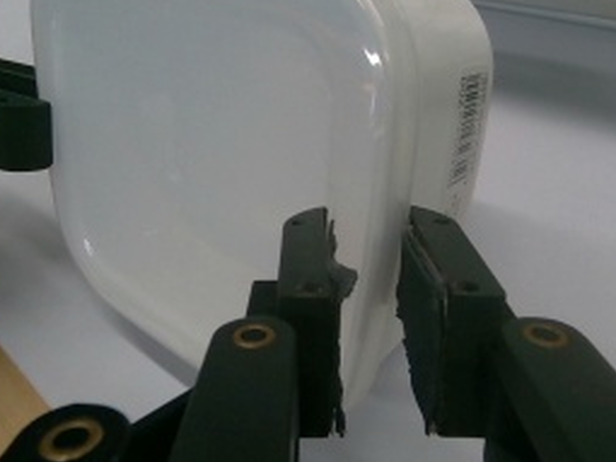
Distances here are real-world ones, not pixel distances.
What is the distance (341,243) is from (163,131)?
6.9cm

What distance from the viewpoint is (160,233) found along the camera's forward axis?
16.5 centimetres

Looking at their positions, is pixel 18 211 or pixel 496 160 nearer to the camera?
pixel 496 160

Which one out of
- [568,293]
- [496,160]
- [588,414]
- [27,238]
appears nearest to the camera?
[588,414]

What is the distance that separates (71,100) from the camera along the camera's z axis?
160mm

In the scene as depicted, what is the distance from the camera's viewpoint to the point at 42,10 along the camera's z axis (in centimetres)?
15.6

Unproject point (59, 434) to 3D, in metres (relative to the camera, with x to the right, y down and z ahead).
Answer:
(-0.026, 0.021, 0.055)

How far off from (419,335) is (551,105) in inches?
5.72

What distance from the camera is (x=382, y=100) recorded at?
0.092 metres

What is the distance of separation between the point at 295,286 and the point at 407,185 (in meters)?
0.035

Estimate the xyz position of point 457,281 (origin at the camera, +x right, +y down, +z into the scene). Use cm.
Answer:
(2.2, 0.7, 7.6)

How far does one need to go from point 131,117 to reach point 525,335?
12.3 centimetres

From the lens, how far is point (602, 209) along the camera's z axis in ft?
0.553

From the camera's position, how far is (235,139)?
0.126 m

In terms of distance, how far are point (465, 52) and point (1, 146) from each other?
0.131m

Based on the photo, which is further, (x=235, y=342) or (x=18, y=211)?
(x=18, y=211)

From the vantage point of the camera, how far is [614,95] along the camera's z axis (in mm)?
185

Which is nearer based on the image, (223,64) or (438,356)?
(438,356)

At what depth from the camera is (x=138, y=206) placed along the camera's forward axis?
166 millimetres

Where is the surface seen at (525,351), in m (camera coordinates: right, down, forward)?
(0.028, 0.015, 0.066)

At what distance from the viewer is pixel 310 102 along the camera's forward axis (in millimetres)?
103

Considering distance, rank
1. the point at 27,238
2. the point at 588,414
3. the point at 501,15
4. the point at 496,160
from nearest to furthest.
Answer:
1. the point at 588,414
2. the point at 496,160
3. the point at 501,15
4. the point at 27,238

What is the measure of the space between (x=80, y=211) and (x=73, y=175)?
0.014 meters
